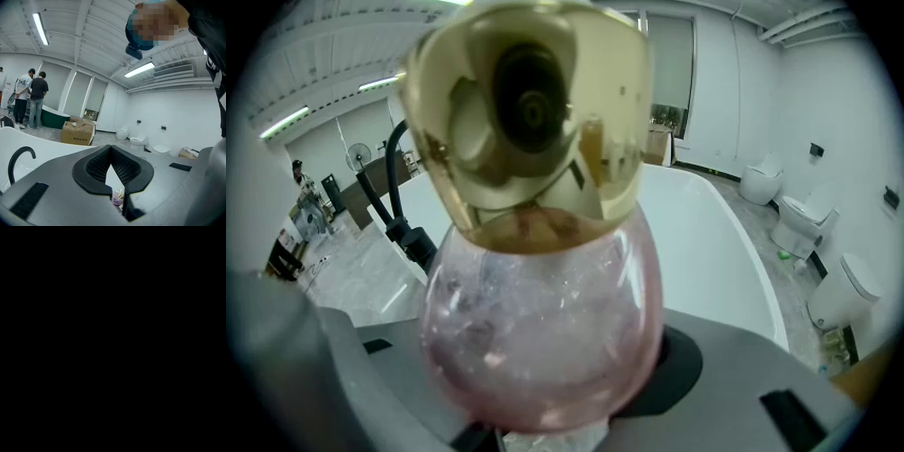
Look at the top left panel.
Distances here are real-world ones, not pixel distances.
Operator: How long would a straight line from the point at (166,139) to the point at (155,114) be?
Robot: 1.00 metres
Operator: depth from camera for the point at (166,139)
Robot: 1.84 metres
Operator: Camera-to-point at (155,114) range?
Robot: 2.41 metres
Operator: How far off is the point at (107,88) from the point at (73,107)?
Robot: 1.87 metres
